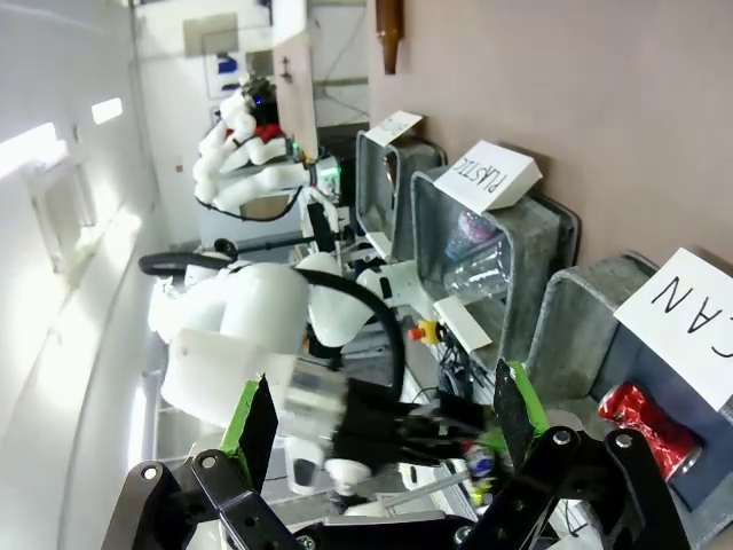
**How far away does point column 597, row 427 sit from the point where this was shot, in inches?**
~17.2 in

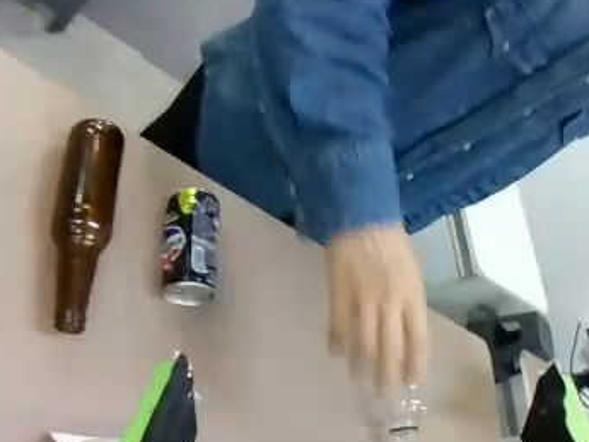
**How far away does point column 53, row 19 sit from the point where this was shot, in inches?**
~68.9 in

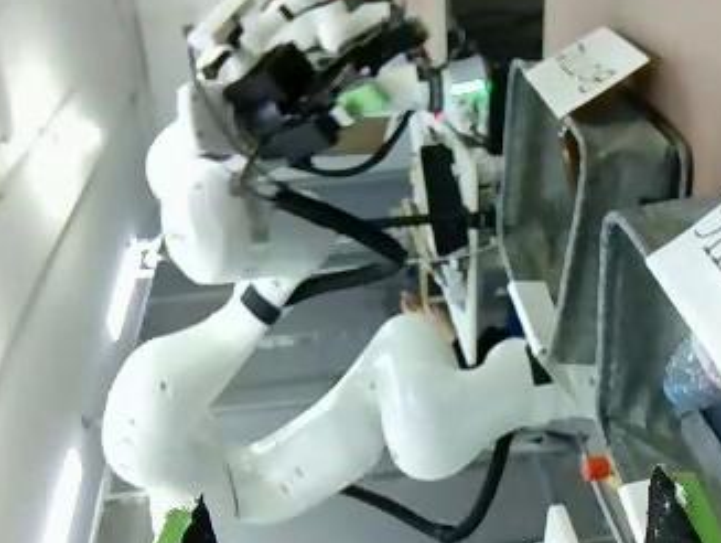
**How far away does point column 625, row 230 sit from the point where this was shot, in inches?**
~20.5 in

